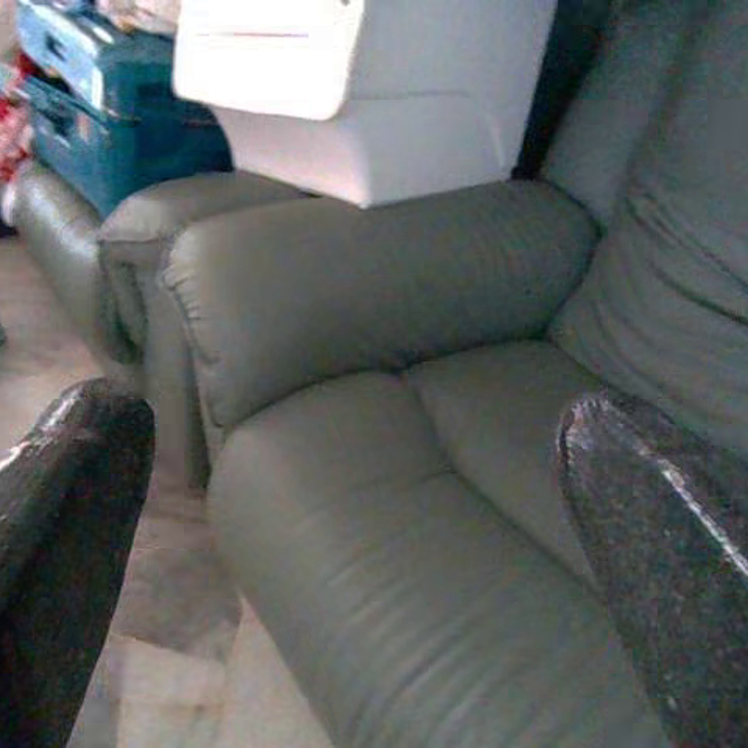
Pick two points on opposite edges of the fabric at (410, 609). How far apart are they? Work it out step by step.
Real size ≈ 23.0 cm
Endpoints: (296, 677), (530, 539)
Apparent size = √((530 - 296)² + (677 - 539)²) = 272 px
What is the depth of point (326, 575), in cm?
50.9
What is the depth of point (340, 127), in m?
0.657
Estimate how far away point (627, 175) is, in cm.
75.8
